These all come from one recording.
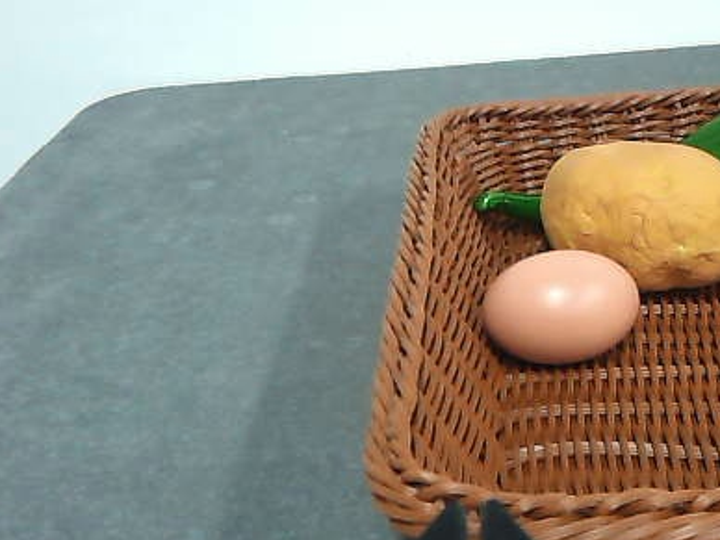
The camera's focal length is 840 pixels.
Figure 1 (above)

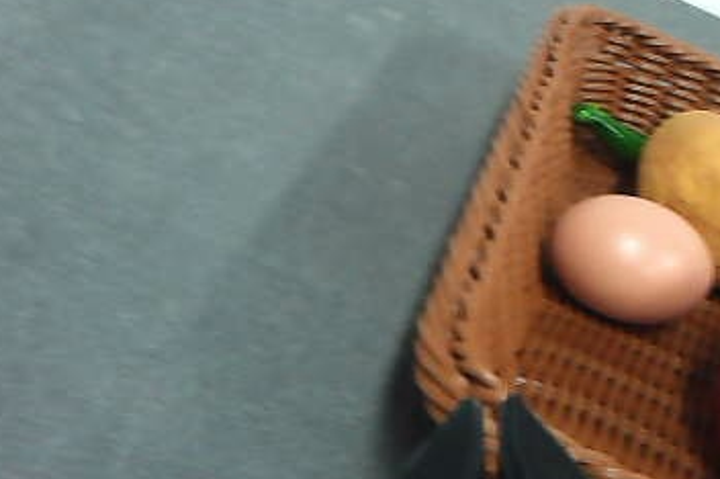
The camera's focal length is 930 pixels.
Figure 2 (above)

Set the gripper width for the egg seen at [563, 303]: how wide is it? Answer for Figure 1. 5.9 cm
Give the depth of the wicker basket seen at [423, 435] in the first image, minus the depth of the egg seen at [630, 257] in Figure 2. -7.5 cm
